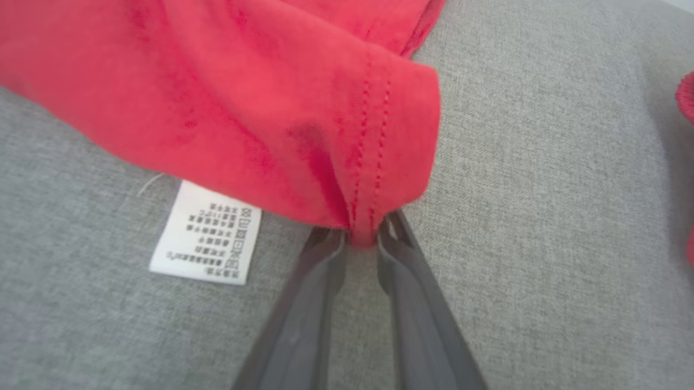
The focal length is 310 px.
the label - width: 27mm
